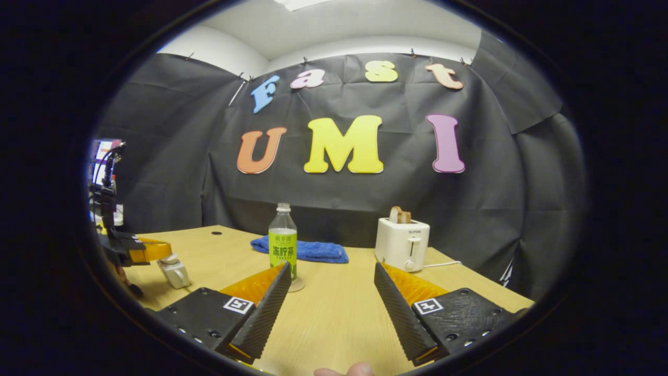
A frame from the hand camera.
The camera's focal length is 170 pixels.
* **the spot at pixel column 438, row 230 depth estimate:** 64 centimetres
* **the spot at pixel column 248, row 230 depth:** 87 centimetres
* **the spot at pixel column 239, row 118 distance to camera:** 95 centimetres
* **viewer distance to the spot at pixel column 288, row 122:** 84 centimetres
* **camera range to the spot at pixel column 275, row 140:** 85 centimetres
* **distance camera to the spot at pixel column 465, row 159:** 59 centimetres
* **the spot at pixel column 350, row 166 camera distance:** 74 centimetres
